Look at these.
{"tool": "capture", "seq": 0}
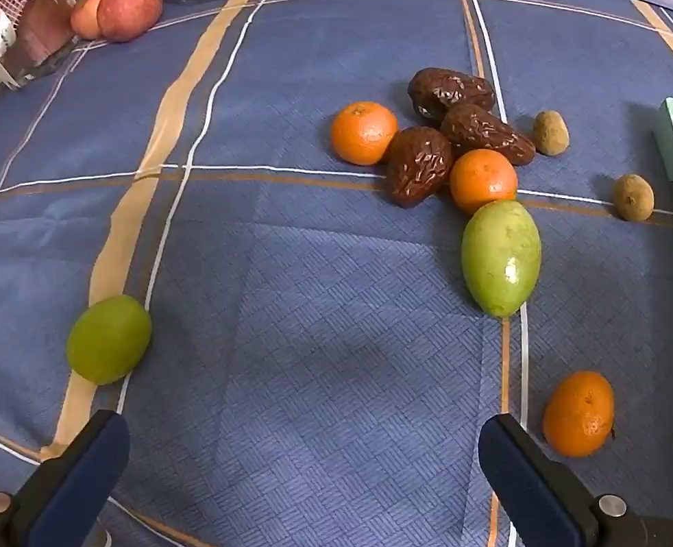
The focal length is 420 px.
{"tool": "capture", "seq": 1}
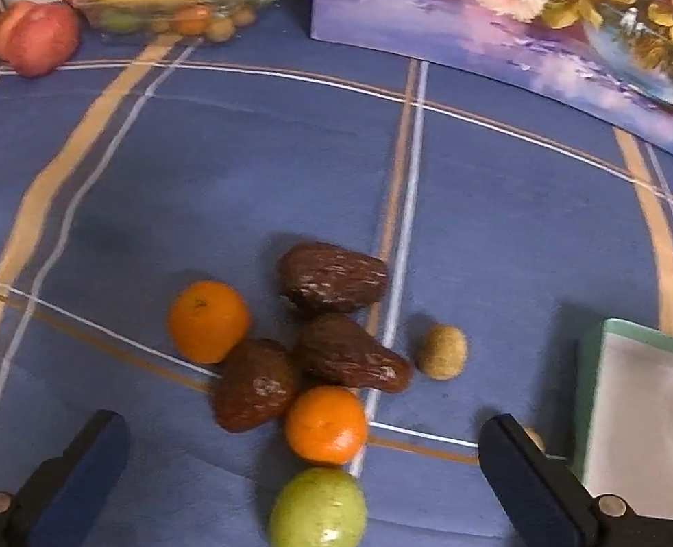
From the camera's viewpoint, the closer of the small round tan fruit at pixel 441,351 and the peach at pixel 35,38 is the small round tan fruit.
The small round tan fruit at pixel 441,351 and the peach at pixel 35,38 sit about 41 cm from each other.
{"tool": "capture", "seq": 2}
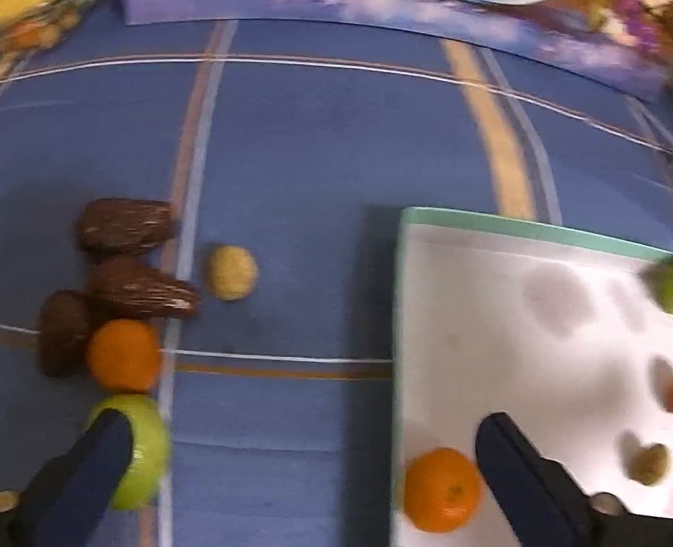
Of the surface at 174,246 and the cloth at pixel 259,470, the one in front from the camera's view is the cloth at pixel 259,470.
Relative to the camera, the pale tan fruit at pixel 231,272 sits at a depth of 20 cm.
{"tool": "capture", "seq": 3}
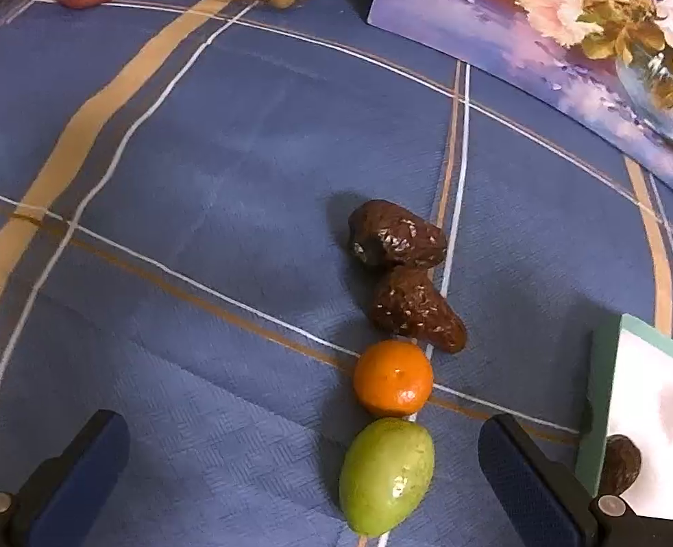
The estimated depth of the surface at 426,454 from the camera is 16 cm.
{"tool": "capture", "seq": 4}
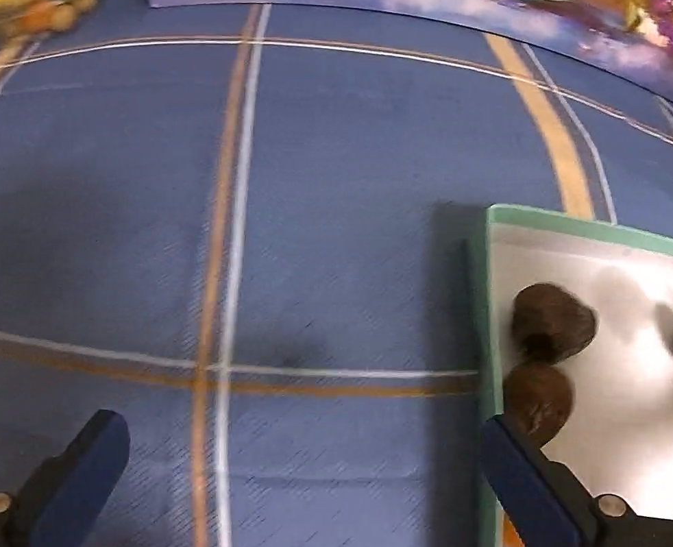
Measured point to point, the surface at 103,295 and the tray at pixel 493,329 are 18 cm apart.
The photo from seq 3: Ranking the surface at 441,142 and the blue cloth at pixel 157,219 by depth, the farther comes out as the surface at 441,142.
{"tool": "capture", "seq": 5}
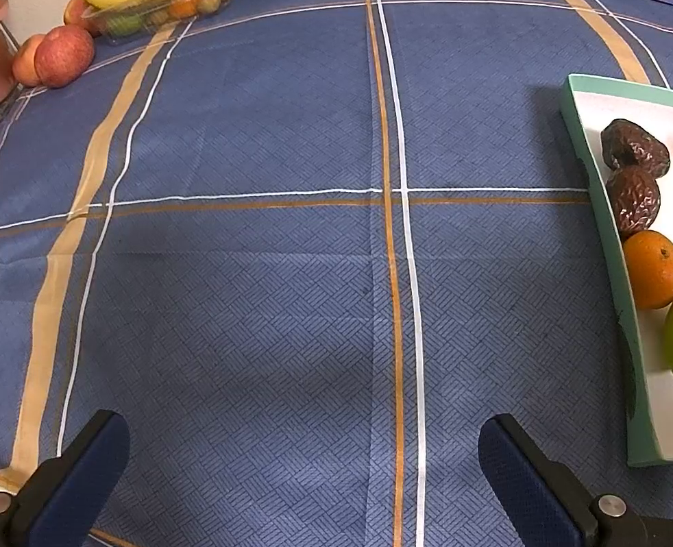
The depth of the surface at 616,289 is 18 cm.
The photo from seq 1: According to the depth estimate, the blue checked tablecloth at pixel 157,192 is 24 cm from the camera.
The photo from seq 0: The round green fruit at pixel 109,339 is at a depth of 18 cm.
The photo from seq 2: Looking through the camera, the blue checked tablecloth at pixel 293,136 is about 26 cm away.
